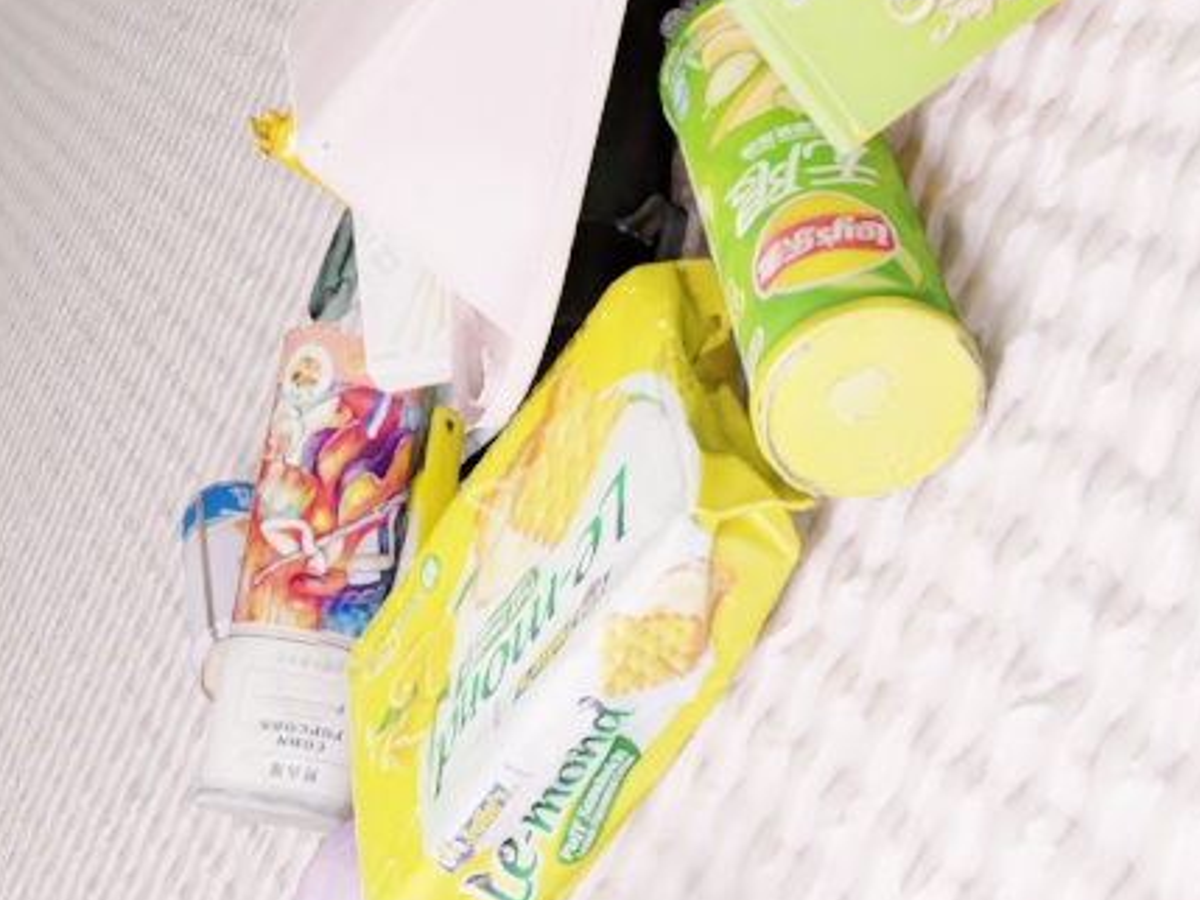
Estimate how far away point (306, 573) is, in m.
1.09
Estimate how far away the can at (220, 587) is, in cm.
127.5
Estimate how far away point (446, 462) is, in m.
1.12
